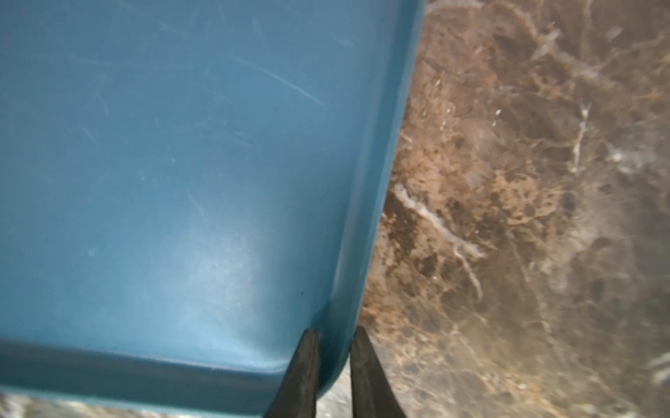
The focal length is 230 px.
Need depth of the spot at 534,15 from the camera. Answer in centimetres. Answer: 8.8
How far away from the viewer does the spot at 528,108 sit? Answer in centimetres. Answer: 9.2
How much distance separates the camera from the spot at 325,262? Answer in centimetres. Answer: 9.4
